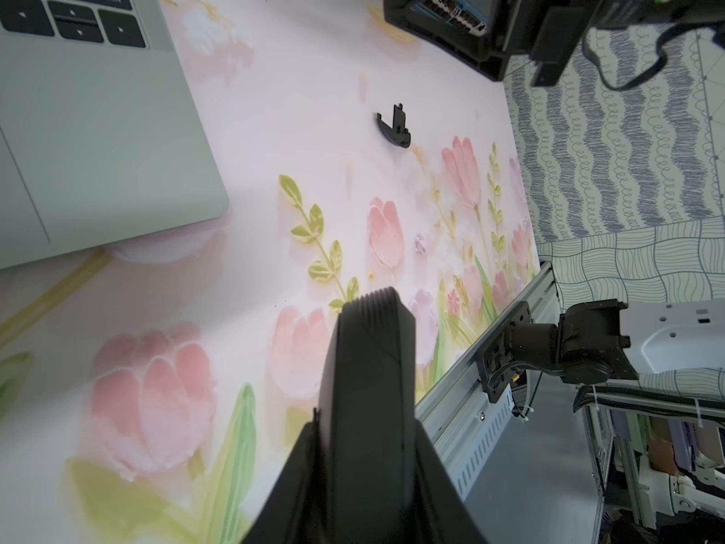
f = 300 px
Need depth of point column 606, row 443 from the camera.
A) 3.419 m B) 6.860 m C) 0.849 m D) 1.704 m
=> C) 0.849 m
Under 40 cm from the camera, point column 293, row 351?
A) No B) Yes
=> B) Yes
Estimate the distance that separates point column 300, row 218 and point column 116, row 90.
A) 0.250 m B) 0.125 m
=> B) 0.125 m
